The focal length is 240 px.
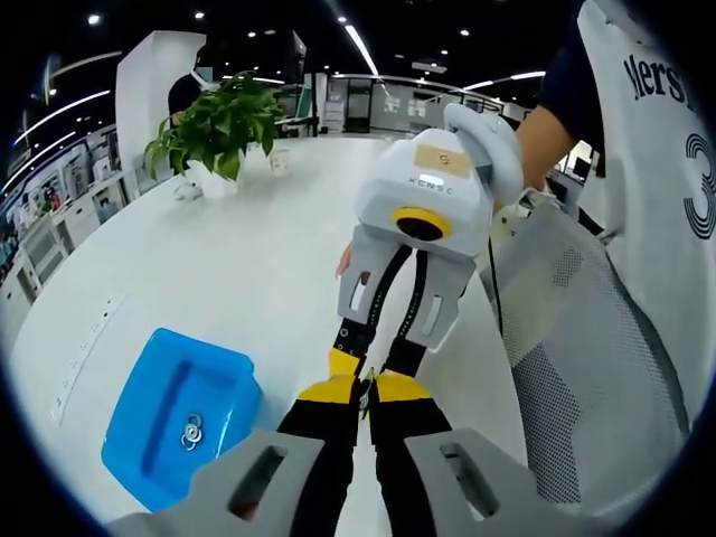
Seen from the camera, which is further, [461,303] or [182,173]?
[182,173]

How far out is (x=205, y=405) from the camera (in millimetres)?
161

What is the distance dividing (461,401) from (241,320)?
0.258 m

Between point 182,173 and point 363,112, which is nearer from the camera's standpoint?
point 182,173

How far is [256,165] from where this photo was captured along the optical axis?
838 millimetres

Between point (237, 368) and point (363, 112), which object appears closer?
point (237, 368)

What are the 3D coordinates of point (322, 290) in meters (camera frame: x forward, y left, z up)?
(0.303, 0.051, -0.026)

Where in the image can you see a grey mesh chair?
(559,336)

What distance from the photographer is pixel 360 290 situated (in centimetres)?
15.7

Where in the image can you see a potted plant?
(219,123)

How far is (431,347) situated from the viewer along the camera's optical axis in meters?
0.140

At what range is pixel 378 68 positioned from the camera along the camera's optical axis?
4.559 meters

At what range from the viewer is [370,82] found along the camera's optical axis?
491.7cm

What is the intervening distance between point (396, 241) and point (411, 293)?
17.2 cm

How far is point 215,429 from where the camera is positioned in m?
0.145

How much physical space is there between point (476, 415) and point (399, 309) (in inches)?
6.13

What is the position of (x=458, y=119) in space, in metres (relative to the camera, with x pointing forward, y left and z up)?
(0.096, -0.049, 0.077)

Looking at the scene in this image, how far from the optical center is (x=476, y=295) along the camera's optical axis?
309mm

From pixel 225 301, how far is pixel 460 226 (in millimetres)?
291
